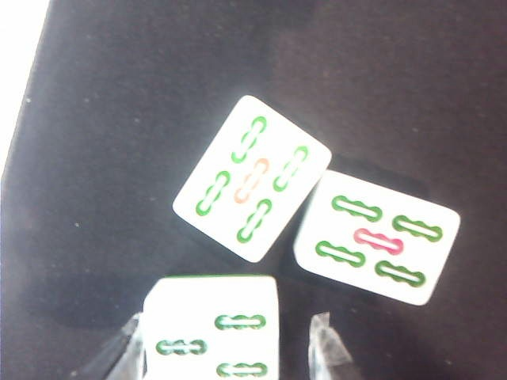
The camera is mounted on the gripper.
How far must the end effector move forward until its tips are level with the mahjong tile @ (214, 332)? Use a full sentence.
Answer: The axial distance from the jaws to the mahjong tile @ (214, 332) is 1.8 cm.
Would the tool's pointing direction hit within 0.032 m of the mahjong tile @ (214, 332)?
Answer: yes
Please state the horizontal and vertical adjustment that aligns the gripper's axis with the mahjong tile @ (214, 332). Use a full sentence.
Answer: The gripper should go 0.6 cm to the left and 2.1 cm down.
